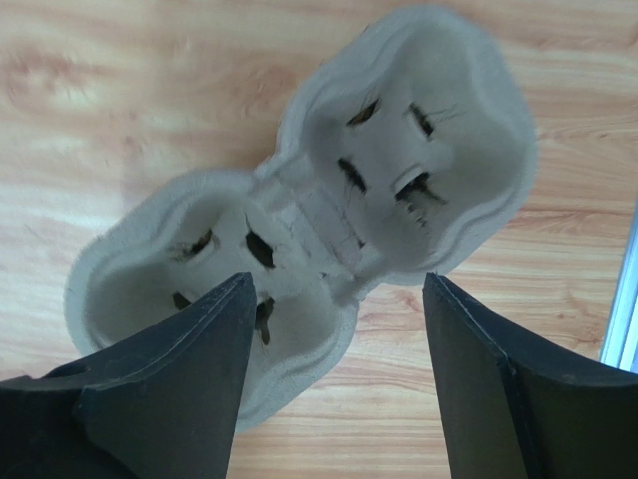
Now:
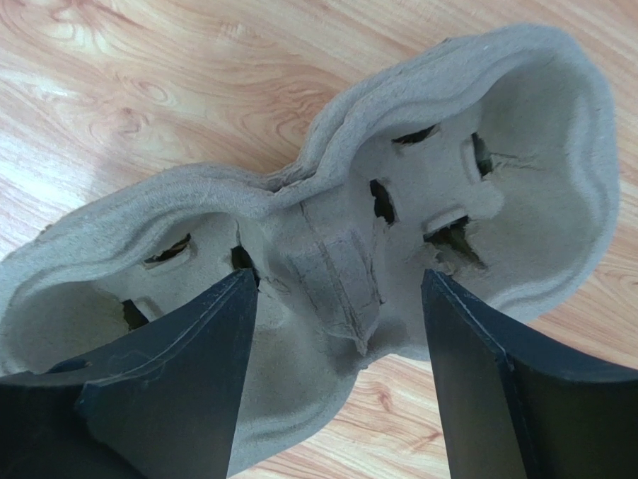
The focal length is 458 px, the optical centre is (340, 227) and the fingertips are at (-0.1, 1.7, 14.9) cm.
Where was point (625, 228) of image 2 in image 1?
[574, 91]
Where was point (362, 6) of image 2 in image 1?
out of view
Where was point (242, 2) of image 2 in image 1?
[182, 21]
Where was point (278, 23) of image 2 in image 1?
[216, 27]
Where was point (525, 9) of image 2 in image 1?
out of view
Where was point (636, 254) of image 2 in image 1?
[593, 111]
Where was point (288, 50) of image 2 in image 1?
[231, 46]
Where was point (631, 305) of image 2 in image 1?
[604, 157]
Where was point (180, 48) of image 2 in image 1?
[149, 76]
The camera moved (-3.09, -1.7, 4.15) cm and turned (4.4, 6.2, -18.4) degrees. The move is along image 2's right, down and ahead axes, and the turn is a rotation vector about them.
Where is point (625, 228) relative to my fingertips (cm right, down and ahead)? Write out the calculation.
Same point in image 1: (574, 91)
Lens distortion: small
Corrected for the turn = (574, 91) rotated by (-4.4, -6.2, 18.4) degrees = (536, 201)
Parallax in x = 536 - 625 = -89 px
Pixels from centre = 536 - 340 = 196 px
Depth = (focal length * move right - pixels from centre * move ahead) / parallax = (458 * (-3.09) - 196 * 4.15) / (-89) = (-1415.22 - 813.4) / (-89) = -2228.62 / (-89) = 25.0 cm
Right of the camera ~ 15.7 cm
Down from the camera ~ 0.0 cm
From the fingertips = (right, down, depth) - fingertips = (15.7, 0.0, 25.0) - (-0.1, 1.7, 14.9) = (15.8, -1.7, 10.1) cm
Is that point where the fingertips would close? no
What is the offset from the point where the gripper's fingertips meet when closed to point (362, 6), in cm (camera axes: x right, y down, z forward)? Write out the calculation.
Same point in image 1: out of view, so can't triangulate
Depth by eye ~ 21.1 cm
Right of the camera = (x - centre x) * depth / focal length = (362 - 340) * 21.1 / 458 = 1.0 cm
Down from the camera = (y - centre y) * depth / focal length = (6 - 227) * 21.1 / 458 = -10.2 cm
From the fingertips = (right, down, depth) - fingertips = (1.0, -10.2, 21.1) - (-0.1, 1.7, 14.9) = (1.1, -11.9, 6.2) cm
Is that point where the fingertips would close? no
